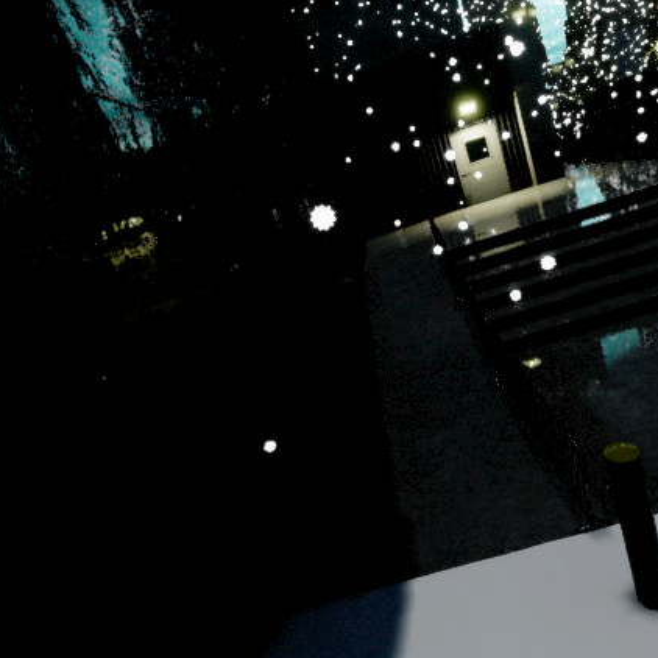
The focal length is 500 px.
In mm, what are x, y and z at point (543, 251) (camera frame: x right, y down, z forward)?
(4222, -1525, 9357)

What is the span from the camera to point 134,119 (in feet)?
19.5

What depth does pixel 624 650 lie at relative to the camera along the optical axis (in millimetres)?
3141

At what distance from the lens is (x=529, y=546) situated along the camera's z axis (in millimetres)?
4270

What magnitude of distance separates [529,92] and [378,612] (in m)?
15.3

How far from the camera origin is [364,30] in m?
29.0

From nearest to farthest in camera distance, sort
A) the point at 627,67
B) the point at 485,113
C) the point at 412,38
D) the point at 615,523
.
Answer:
1. the point at 615,523
2. the point at 485,113
3. the point at 412,38
4. the point at 627,67

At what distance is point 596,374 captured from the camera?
6.41 metres

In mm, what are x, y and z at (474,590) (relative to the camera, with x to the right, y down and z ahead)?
(1169, 2044, 3995)

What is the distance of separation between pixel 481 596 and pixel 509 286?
20.3ft

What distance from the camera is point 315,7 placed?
28.8m

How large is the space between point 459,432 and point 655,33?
8506cm

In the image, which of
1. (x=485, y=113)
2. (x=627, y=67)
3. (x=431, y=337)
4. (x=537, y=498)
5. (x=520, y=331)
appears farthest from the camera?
(x=627, y=67)

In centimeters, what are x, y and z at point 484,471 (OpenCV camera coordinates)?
(161, 145, 510)

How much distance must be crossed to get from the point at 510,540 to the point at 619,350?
3.83m

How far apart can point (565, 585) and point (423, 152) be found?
46.5 feet

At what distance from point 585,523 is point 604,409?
188cm

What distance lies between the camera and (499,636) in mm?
3552

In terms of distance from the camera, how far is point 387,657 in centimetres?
376

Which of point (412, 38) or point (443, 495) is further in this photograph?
point (412, 38)

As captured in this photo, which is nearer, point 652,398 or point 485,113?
point 652,398

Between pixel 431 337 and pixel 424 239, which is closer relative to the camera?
pixel 431 337

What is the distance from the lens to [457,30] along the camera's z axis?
28.1 meters
